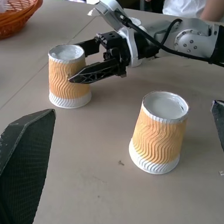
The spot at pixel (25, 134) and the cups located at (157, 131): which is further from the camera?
the cups located at (157, 131)
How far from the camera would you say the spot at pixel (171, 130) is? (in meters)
around 0.262 meters
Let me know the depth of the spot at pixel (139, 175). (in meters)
around 0.289 meters
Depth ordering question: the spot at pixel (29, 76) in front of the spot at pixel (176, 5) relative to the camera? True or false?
true
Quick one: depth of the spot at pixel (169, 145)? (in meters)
around 0.274 meters
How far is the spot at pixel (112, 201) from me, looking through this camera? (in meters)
around 0.264 meters
